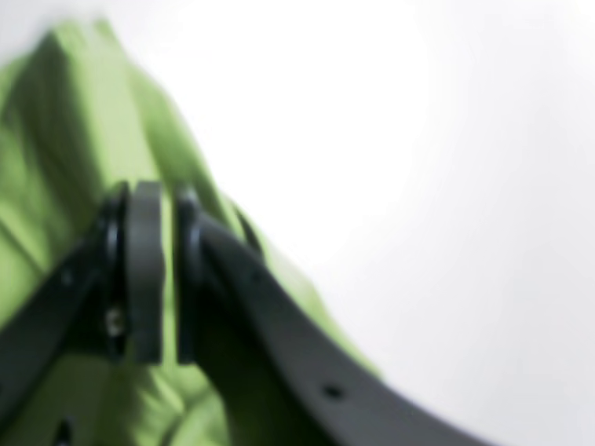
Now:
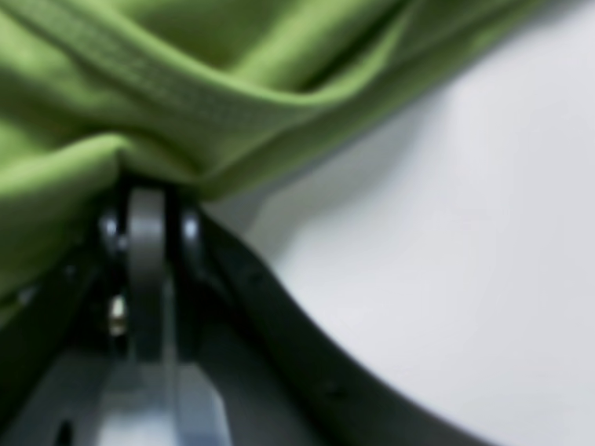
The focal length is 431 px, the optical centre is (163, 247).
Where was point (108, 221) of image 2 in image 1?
on the gripper
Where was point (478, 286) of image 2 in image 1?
out of view
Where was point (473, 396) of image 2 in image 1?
out of view
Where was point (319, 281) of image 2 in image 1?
out of view
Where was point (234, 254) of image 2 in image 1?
on the gripper
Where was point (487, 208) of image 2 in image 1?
out of view
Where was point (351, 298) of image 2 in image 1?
out of view
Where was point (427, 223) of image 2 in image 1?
out of view
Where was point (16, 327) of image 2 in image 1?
on the gripper
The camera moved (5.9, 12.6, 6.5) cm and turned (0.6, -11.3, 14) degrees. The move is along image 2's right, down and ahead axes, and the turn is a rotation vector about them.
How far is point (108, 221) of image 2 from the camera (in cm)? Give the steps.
In image 1: it moves with the camera, so can't triangulate
Depth ≈ 9.7 cm
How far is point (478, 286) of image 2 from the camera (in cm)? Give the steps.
In image 1: out of view, so can't triangulate
Depth ≈ 10.2 cm
